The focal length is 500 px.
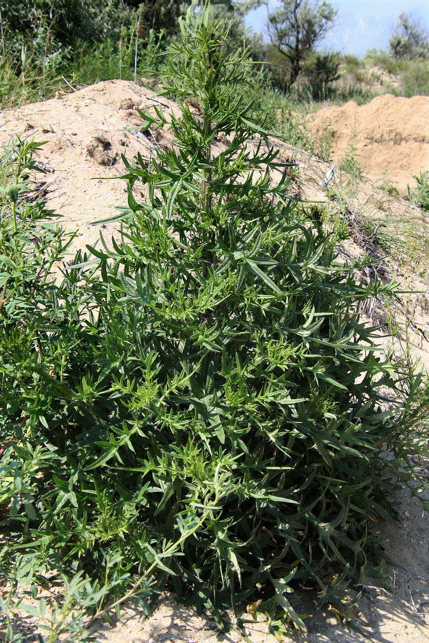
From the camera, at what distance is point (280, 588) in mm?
1799

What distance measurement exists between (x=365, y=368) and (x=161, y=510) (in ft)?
2.95

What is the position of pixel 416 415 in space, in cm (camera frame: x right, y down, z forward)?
(84, 39, 210)

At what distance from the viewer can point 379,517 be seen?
2373mm

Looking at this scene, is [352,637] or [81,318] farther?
[81,318]

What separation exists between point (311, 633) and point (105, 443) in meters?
1.12

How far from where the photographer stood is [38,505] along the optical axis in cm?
174

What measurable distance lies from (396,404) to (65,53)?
5182 millimetres

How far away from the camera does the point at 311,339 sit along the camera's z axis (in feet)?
5.54

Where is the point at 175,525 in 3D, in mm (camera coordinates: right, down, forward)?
(-124, 643, 1586)

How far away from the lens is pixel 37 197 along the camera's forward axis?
3441mm

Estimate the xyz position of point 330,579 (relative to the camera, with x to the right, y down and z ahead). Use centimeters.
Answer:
(45, 101, 198)

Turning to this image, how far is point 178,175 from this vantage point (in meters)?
1.61

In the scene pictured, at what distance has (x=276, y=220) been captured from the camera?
5.93 feet

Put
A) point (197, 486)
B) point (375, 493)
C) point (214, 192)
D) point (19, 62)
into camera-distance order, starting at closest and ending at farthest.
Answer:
point (197, 486)
point (214, 192)
point (375, 493)
point (19, 62)

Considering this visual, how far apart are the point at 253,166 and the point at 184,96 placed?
14.0 inches

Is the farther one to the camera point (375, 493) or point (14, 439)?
point (375, 493)

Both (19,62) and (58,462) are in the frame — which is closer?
(58,462)

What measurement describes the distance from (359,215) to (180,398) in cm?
367

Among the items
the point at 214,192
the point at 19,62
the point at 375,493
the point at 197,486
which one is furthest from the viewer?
the point at 19,62

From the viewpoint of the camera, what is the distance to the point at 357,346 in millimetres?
1784

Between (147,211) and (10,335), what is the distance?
23.7 inches

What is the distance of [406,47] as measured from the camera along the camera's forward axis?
22.8m
